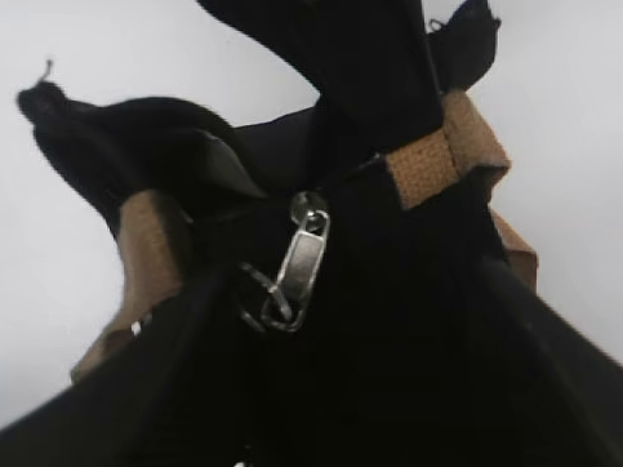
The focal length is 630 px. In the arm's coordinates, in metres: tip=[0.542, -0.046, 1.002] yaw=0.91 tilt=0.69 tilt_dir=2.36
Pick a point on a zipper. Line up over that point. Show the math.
Zipper: pixel (301, 259)
Where the gripper would land: (341, 323)
Error right in the picture ≈ -0.010 m
Error up in the picture ≈ 0.015 m
Picture right, in the arm's axes = (cos(yaw), sin(yaw)) = (cos(0.91), sin(0.91)) = (0.614, 0.790)
Picture up, in the arm's axes = (-sin(yaw), cos(yaw)) = (-0.790, 0.614)
Move = error right · picture right + error up · picture up = -0.010 · (0.614, 0.790) + 0.015 · (-0.790, 0.614) = (-0.018, 0.001) m
Target = tip + move = (0.542, -0.046) + (-0.018, 0.001) = (0.524, -0.045) m
Distance to move = √((-0.018)² + 0.001²) = 0.018 m
Already lined up (within 0.02 m)? 0.018 < 0.02, so yes
